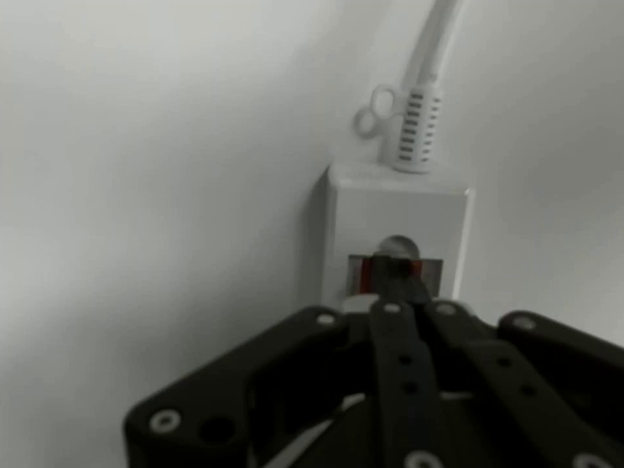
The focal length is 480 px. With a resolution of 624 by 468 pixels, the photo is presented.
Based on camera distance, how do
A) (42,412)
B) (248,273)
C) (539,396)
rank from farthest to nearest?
(42,412), (248,273), (539,396)

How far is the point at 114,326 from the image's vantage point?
22.4 cm

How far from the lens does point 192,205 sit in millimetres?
204

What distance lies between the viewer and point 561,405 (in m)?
0.08

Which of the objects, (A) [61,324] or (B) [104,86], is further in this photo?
(A) [61,324]

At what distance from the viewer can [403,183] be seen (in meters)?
0.17

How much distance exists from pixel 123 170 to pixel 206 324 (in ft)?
0.26

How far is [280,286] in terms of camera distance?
21.5 centimetres

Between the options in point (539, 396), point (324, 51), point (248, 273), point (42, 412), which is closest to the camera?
point (539, 396)

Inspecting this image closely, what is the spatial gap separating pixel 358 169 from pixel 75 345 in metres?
0.16

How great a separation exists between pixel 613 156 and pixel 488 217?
5.3cm

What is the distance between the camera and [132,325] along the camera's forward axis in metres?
0.22

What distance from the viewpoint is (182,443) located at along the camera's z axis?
8.2cm

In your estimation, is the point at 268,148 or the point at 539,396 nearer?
the point at 539,396

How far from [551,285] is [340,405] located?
13.2 centimetres

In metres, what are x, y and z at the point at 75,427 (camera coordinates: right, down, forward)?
(-0.121, 0.099, 0.243)

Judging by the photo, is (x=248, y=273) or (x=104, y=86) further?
(x=248, y=273)

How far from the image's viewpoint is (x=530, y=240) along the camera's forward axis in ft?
0.67

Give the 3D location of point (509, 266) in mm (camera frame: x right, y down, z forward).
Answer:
(86, 14, 208)

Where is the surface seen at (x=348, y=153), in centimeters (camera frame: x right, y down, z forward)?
(1.5, -3.3, 19.5)

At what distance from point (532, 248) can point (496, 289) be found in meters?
0.02

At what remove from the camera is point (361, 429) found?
0.284 ft

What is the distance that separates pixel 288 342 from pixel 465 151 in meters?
0.12
